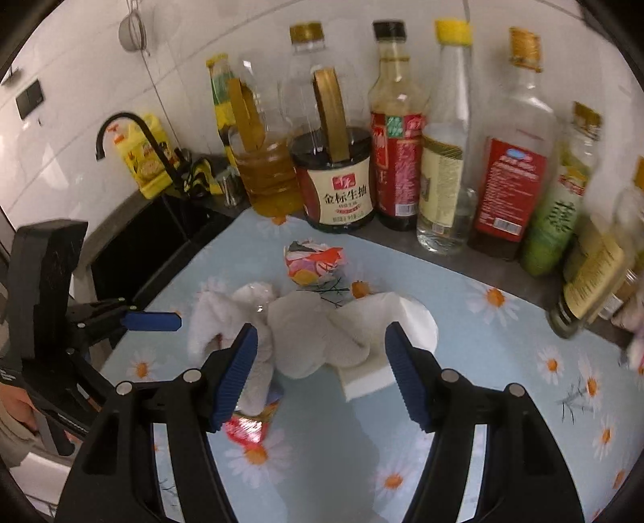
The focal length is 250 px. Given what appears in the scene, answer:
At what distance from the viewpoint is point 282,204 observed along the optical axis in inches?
13.99

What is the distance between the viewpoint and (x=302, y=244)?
25.8 centimetres

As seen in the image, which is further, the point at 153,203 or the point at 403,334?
the point at 153,203

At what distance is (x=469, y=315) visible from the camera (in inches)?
8.21

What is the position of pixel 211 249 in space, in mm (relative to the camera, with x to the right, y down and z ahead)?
(-164, -27, 350)

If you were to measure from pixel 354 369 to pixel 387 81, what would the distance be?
0.251 m

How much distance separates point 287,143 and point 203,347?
0.261 metres

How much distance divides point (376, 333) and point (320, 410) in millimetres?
84

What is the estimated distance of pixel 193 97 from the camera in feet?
1.399

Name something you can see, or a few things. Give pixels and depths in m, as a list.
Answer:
- white paper cup (417, 330): 0.163 m
- crumpled red wrapper (316, 262): 0.245 m
- white cloth (306, 334): 0.162 m
- black faucet (158, 150): 0.477 m

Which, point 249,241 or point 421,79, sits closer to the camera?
point 421,79

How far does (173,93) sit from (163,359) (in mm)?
647

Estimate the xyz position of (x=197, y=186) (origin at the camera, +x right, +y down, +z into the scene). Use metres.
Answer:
(-0.269, -0.179, 0.478)

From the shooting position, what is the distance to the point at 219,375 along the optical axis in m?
0.077

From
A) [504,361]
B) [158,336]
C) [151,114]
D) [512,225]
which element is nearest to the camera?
[504,361]

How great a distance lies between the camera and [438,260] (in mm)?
260

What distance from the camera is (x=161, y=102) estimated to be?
20.14 inches

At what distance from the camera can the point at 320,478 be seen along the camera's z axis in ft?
0.469
